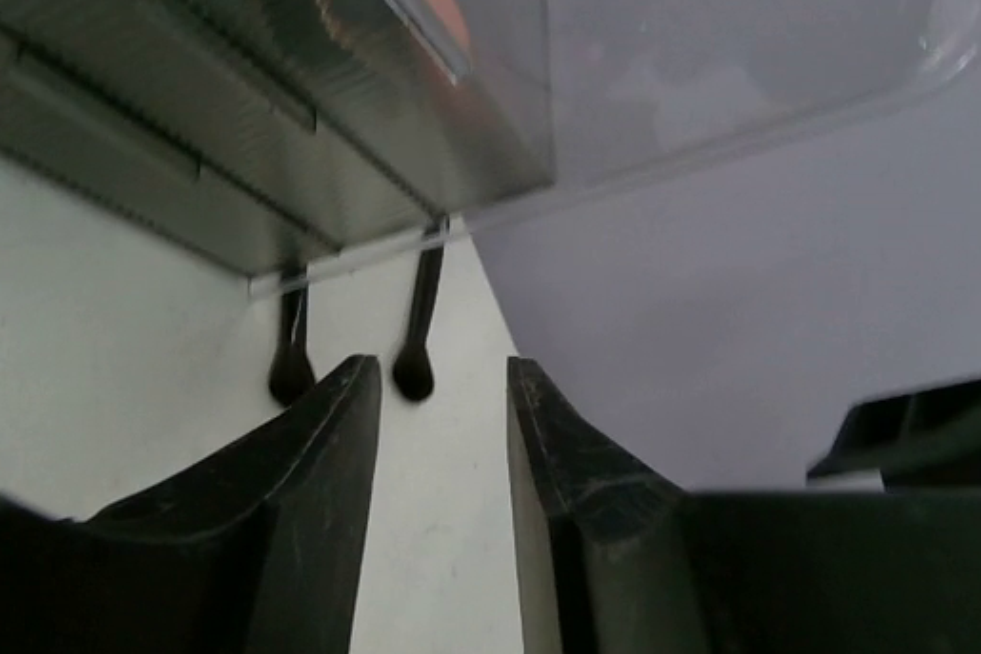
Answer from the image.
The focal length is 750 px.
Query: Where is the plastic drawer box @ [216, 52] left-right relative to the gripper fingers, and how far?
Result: Left by 6.8 centimeters.
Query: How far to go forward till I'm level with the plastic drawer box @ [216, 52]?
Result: 10.7 centimeters.
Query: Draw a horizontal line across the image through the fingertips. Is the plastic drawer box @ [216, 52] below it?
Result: No.
